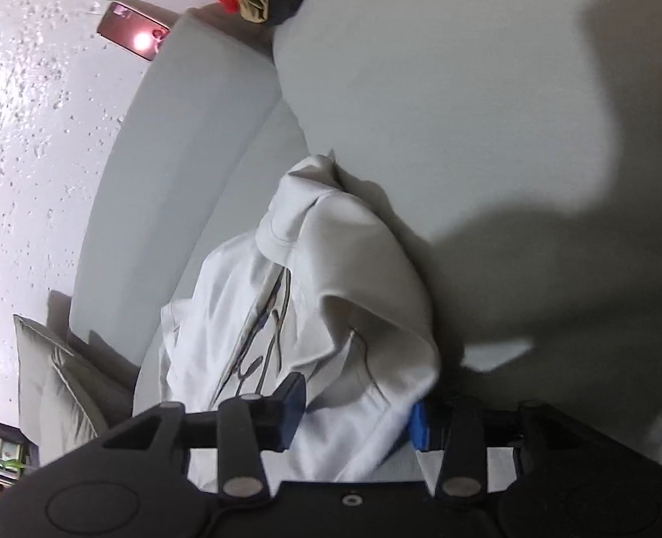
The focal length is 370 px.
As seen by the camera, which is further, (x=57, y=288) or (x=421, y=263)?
(x=57, y=288)

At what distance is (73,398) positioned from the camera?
73.4cm

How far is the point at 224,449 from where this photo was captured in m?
0.068

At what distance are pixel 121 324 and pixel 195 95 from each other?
570mm

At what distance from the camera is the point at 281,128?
0.452 meters

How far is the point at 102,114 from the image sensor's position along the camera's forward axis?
63.4 cm

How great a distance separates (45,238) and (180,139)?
1.827 feet

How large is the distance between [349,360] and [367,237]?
0.167 feet

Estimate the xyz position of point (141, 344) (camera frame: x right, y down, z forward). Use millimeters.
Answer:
(-471, 177, 824)

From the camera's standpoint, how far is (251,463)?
6.3 centimetres

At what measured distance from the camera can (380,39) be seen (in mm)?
163

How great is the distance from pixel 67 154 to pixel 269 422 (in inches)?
34.43

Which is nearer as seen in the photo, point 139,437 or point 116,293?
point 139,437

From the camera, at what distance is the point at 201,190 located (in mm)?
618

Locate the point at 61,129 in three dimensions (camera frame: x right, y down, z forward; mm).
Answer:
(-600, -317, 622)

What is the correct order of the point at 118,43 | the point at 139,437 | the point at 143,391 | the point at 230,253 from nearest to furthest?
the point at 139,437 → the point at 230,253 → the point at 118,43 → the point at 143,391

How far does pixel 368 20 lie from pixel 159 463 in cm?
21.7

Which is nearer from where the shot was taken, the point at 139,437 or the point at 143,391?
the point at 139,437

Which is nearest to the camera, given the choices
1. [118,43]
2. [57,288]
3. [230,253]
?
[230,253]

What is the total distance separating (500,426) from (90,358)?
1.132 meters

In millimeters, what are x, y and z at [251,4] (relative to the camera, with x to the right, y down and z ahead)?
(-109, -347, 390)

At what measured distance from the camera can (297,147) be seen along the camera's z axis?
15.02 inches

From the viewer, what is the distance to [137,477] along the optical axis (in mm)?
53
